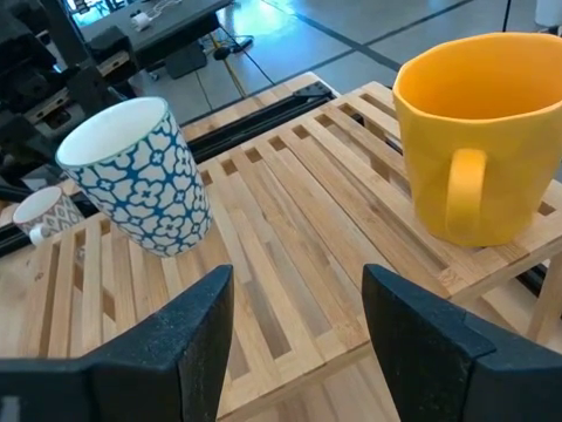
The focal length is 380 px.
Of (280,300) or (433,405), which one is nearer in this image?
(433,405)

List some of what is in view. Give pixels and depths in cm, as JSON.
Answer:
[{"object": "orange mug", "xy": [492, 129], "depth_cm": 17.0}]

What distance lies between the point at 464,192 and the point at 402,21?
3.287m

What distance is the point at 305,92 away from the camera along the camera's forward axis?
0.747 meters

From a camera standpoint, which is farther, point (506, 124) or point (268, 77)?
point (268, 77)

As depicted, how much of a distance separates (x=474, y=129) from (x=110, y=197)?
0.216m

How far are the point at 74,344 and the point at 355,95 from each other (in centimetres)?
34.9

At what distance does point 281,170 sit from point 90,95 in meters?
0.177

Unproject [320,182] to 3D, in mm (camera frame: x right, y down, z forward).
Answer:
(33, -24, 322)

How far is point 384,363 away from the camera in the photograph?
0.302 ft

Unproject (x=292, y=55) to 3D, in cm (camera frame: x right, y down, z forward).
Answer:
(8.7, -126.1, 308.7)

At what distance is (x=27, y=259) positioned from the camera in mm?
672

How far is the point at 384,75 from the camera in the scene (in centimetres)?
246.8

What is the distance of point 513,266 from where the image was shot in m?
0.231

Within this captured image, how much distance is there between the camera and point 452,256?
9.45 inches

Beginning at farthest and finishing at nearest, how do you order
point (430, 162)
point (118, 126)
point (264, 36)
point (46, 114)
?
point (264, 36) → point (46, 114) → point (118, 126) → point (430, 162)

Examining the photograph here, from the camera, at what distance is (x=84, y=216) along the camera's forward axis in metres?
0.685

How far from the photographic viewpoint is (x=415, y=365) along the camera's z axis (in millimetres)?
78
